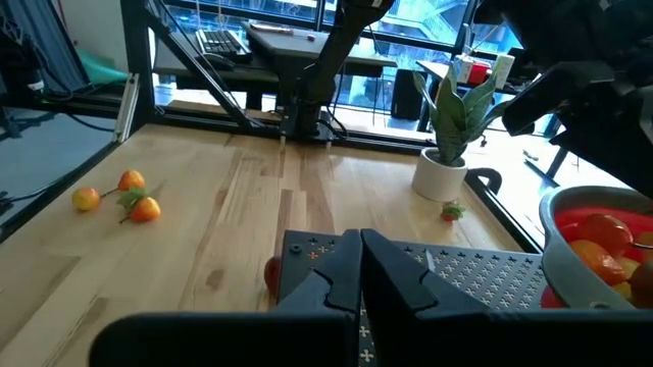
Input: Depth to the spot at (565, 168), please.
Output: 127.4 inches
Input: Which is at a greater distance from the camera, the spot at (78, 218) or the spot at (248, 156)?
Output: The spot at (248, 156)
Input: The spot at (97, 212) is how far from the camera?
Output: 17.7 inches
